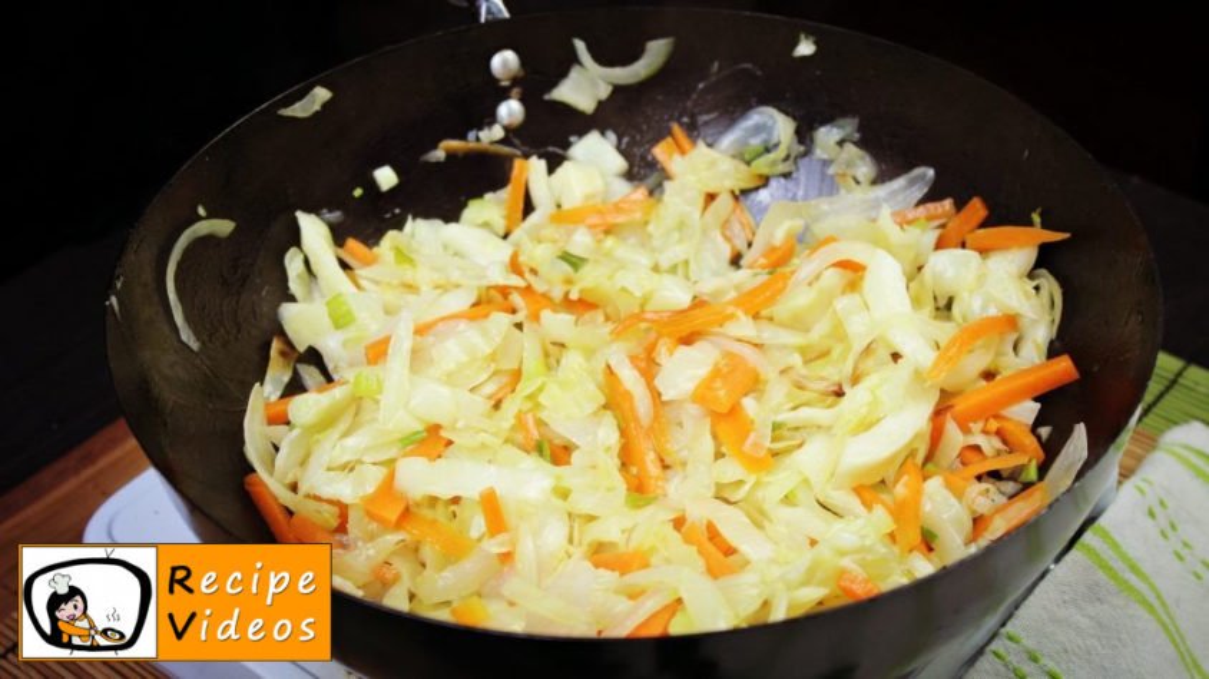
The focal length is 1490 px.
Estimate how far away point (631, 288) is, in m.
0.505
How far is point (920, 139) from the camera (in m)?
0.536
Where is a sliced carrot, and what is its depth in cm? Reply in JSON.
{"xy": [1013, 390], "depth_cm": 45.8}
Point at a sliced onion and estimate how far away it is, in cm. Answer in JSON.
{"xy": [175, 259], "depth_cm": 47.5}
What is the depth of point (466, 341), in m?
0.487
